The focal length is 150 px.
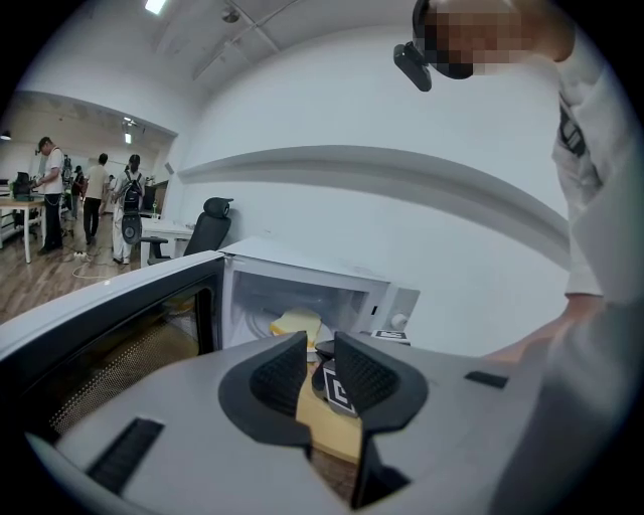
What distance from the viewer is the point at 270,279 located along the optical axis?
0.55 m

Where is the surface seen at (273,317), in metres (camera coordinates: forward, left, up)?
(0.432, 0.150, -0.182)

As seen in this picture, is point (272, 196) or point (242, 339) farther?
point (272, 196)

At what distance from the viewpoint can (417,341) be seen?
2.097 ft

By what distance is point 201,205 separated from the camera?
59.40 inches

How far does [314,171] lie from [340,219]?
365 mm

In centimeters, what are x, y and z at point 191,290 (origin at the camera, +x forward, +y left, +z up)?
(15.7, 16.7, -4.2)

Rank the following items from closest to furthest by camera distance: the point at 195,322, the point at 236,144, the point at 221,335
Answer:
the point at 195,322, the point at 221,335, the point at 236,144

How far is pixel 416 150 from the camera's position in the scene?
0.49 m

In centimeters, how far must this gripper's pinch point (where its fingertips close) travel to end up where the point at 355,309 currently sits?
28.4

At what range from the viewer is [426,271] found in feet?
2.06

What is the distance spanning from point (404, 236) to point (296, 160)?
816mm

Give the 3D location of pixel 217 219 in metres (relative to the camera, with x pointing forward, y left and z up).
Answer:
(1.049, 0.829, 0.302)

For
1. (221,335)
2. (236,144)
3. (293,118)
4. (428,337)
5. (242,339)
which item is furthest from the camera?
(236,144)

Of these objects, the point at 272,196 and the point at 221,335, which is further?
the point at 272,196

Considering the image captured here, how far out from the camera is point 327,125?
0.65 metres

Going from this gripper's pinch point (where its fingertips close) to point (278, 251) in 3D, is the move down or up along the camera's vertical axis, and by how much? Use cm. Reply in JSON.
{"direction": "up", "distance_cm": 6.8}

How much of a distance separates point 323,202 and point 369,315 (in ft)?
2.24

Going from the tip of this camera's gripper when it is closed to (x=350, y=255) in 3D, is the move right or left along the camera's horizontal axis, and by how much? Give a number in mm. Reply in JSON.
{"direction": "right", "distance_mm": 139}

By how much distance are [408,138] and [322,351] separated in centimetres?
81.5

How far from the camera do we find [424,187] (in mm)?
618

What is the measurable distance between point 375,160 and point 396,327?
741 millimetres

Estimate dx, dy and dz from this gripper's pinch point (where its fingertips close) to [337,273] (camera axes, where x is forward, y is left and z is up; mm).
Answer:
(188, -22, 23)

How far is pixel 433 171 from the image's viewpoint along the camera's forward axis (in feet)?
1.82

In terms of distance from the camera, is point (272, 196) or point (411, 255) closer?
point (411, 255)

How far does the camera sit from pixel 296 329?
349 mm

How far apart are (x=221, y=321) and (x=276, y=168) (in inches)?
42.63
